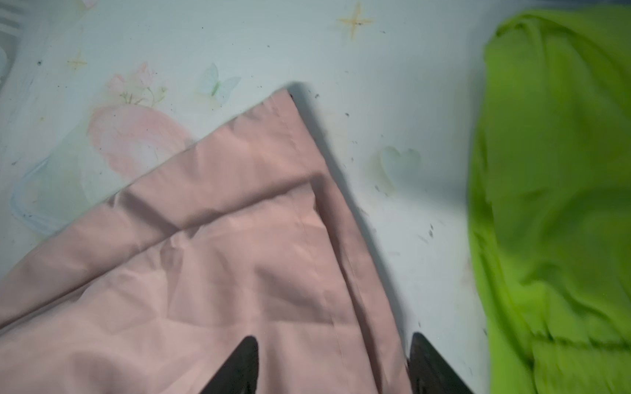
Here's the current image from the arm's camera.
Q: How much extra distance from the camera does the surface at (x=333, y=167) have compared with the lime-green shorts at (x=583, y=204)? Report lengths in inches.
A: 3.2 in more distance.
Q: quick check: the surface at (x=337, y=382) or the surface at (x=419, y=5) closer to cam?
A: The surface at (x=337, y=382) is closer.
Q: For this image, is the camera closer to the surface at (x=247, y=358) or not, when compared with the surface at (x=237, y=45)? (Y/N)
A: Y
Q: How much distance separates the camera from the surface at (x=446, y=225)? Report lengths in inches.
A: Its depth is about 7.6 in.
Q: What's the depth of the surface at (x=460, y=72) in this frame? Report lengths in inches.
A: Roughly 8.3 in from the viewpoint.
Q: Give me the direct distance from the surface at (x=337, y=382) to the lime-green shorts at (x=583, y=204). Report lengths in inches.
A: About 7.9 in apart.
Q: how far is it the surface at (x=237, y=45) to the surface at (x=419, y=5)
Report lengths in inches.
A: Roughly 7.1 in in a straight line.
